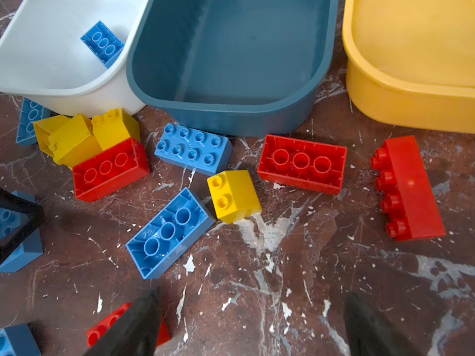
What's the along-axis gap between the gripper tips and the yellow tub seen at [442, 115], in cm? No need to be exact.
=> It's 10 cm.
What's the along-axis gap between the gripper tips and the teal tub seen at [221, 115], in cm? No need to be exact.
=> It's 12 cm.
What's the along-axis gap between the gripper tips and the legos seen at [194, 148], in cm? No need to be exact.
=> It's 14 cm.
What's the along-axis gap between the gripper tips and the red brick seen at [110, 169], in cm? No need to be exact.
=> It's 14 cm.
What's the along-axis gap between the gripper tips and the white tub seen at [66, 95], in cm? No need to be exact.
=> It's 16 cm.
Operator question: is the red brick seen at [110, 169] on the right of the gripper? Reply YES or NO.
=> NO
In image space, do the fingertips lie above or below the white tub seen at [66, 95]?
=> The fingertips appear below the white tub seen at [66, 95] in the photo.
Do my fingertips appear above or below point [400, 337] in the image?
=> In the image, the fingertips are above point [400, 337].
